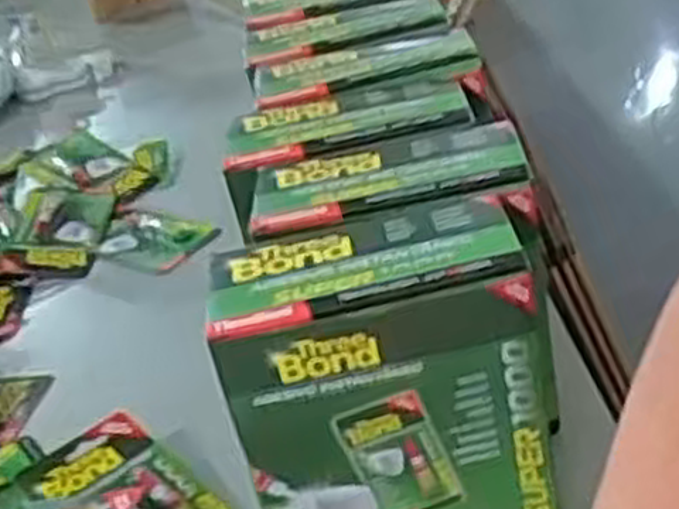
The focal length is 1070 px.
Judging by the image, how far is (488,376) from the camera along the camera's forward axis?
1.899 ft

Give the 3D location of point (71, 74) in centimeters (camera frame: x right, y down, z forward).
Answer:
(-34.5, -23.6, 146.2)

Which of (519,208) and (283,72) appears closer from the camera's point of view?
(519,208)

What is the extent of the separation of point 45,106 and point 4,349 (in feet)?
1.885

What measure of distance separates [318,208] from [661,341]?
0.279m

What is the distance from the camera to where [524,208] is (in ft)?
2.076

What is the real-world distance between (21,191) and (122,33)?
541 mm

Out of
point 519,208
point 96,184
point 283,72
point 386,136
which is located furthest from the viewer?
point 96,184

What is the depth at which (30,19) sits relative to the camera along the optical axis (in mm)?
1478

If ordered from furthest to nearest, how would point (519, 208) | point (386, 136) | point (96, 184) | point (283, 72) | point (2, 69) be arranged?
1. point (2, 69)
2. point (96, 184)
3. point (283, 72)
4. point (386, 136)
5. point (519, 208)

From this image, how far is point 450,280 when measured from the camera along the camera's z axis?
55.5cm

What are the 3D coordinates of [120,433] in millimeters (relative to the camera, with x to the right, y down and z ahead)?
(-149, 125, 770)

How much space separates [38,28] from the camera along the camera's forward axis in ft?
4.906

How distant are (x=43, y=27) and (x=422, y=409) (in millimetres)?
1090

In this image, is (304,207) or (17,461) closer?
(304,207)

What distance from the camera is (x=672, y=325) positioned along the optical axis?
1.331ft

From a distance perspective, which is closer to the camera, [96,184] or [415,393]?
[415,393]

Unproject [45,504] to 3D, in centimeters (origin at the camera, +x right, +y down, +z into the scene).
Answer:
(-18.6, 16.1, 71.8)

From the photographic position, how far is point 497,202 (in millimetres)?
613

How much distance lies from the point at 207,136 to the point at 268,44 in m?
0.427

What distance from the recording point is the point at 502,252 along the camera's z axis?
560 millimetres

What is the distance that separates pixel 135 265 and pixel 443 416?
1.696 ft

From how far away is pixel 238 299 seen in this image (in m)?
0.586
